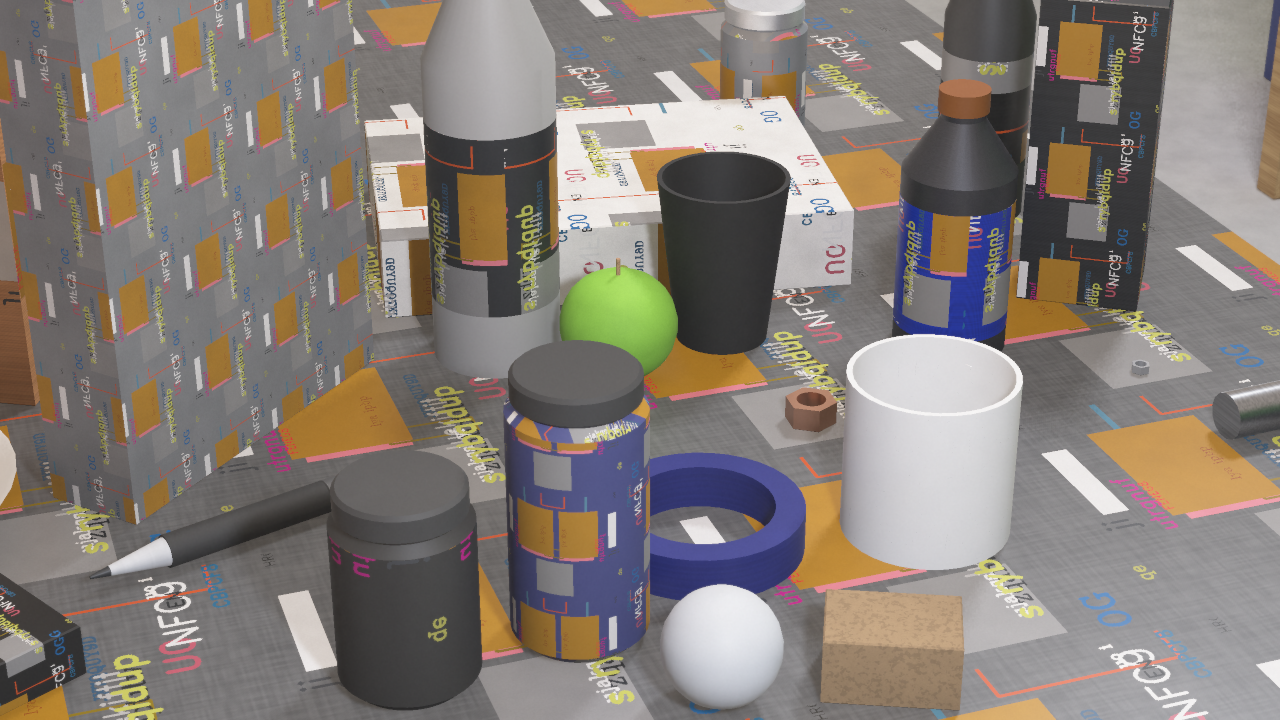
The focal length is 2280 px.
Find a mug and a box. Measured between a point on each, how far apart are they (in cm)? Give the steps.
Mug: at (925, 460), depth ≈ 112.2 cm
Box: at (892, 649), depth ≈ 103.3 cm
Difference in the image plane ≈ 8.6 cm
Depth difference = 112.2 − 103.3 = 8.9 cm
Straight-line distance = √(difference in the image plane² + depth difference²) = √(8.6² + 8.9²) = 12.4 cm
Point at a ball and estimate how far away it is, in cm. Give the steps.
Pixel: (721, 647)
Edges: (660, 646), (783, 646)
Apparent span = 783 − 660 = 123 px
True span ≈ 5.5 cm
Depth = focal length × true span / apparent span = 2280 × 5.5 / 123 = 102.0 cm
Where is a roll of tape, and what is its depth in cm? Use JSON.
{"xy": [736, 493], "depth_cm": 119.7}
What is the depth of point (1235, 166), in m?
3.66
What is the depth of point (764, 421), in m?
1.29
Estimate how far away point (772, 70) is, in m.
1.60
